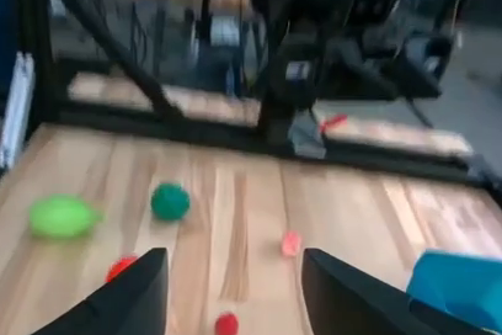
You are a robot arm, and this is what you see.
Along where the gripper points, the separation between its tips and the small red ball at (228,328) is 8.4 in.
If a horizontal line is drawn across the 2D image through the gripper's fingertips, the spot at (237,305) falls below it.
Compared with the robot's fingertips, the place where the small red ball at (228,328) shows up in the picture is lower.
